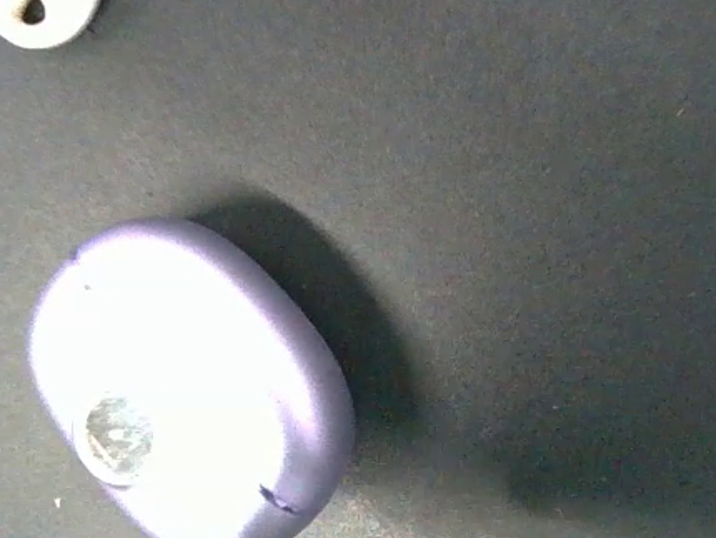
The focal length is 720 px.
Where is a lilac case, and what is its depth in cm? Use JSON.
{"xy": [188, 377], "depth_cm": 11.8}
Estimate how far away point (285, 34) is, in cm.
14.1
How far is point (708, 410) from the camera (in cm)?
12.0
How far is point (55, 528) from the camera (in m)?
0.153
